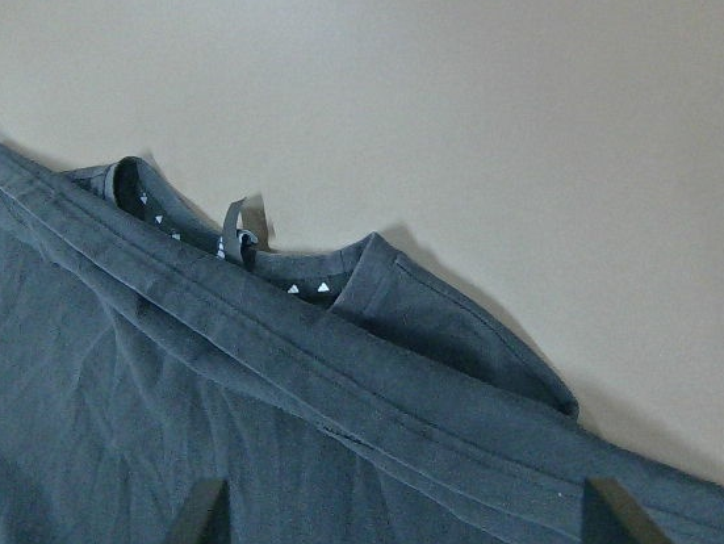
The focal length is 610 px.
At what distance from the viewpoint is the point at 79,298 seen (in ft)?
1.381

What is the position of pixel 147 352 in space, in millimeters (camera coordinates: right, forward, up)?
(-135, 382, -51)

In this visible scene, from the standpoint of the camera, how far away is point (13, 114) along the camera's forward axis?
19.63 inches

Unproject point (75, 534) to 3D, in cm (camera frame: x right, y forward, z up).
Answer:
(-18.7, 39.4, -17.1)

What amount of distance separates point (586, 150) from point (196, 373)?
0.809 ft

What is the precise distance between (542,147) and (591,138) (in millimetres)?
22

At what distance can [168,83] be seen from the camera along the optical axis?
40.6 cm

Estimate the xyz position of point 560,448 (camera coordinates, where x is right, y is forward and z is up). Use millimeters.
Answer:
(84, 258, -75)

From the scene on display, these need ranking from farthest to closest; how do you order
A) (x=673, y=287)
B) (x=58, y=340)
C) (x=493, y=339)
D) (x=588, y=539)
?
(x=58, y=340) → (x=493, y=339) → (x=673, y=287) → (x=588, y=539)

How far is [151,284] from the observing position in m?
0.361

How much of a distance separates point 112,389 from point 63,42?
277mm

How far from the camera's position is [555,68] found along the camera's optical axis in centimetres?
28.2

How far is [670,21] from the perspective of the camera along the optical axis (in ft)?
0.852

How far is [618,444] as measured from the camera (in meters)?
0.254

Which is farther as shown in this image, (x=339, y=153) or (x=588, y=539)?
(x=339, y=153)

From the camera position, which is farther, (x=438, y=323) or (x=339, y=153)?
(x=339, y=153)

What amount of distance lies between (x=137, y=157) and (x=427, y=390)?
0.257 meters

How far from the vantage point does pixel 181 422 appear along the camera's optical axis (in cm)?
36.3

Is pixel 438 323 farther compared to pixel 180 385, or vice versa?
pixel 180 385

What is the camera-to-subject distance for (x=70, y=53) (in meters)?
0.466

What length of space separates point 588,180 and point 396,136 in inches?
3.96

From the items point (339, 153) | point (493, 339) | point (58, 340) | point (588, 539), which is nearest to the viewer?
point (588, 539)

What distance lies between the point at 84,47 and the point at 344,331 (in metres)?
0.323
